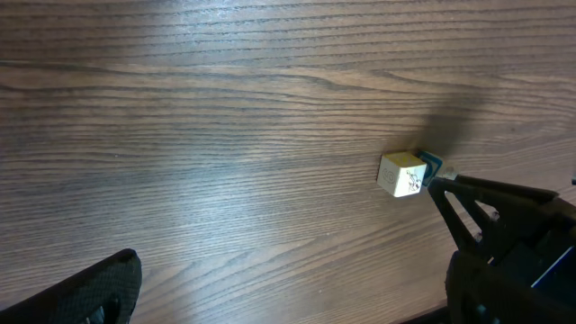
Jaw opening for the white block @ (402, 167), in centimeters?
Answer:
3.8 cm
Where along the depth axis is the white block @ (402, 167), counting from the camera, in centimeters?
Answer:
25.5 cm
